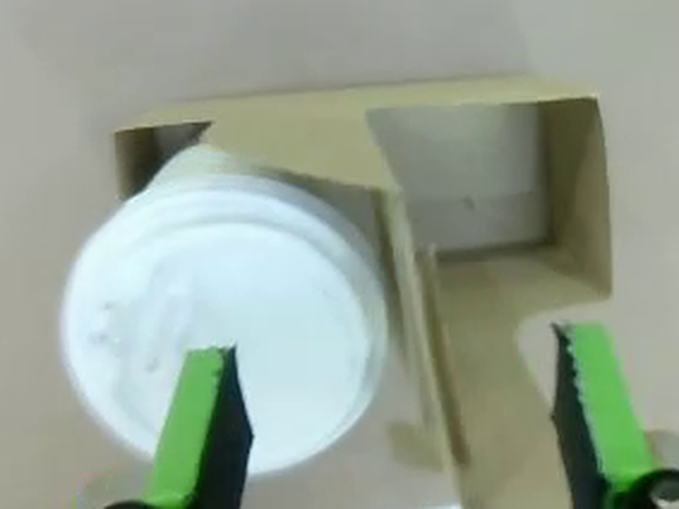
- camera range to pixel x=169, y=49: 0.376 metres.
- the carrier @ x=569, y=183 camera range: 0.374 metres.
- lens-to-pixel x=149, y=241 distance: 0.225 metres.
